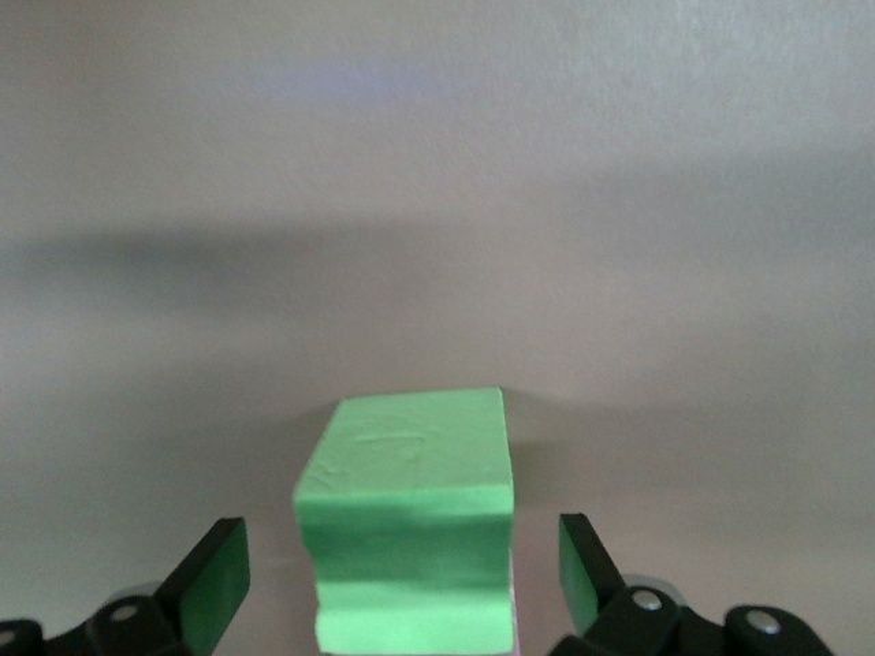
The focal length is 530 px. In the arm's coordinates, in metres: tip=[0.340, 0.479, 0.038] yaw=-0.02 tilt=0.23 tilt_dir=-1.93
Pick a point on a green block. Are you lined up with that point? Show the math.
Green block: at (406, 533)
Spot straight below the gripper: (405, 522)
Offset right in the image ≈ 0.005 m
Offset up in the image ≈ 0.022 m, ignoring height (the point only appears below the landing spot because of the viewpoint)
Image right, in the arm's axes = (cos(yaw), sin(yaw)) = (cos(-0.02), sin(-0.02)) = (1.000, -0.020)
Image up, in the arm's axes = (-sin(yaw), cos(yaw)) = (0.020, 1.000)
Move = offset right × image right + offset up × image up = 0.005 × (1.000, -0.020) + 0.022 × (0.020, 1.000) = (0.005, 0.022) m
New position = tip + move = (0.340, 0.479) + (0.005, 0.022) = (0.345, 0.501) m
Length of the move = √(0.005² + 0.022²) = 0.023 m
Lined up (within 0.02 m)? 0.023 ≥ 0.02, so no
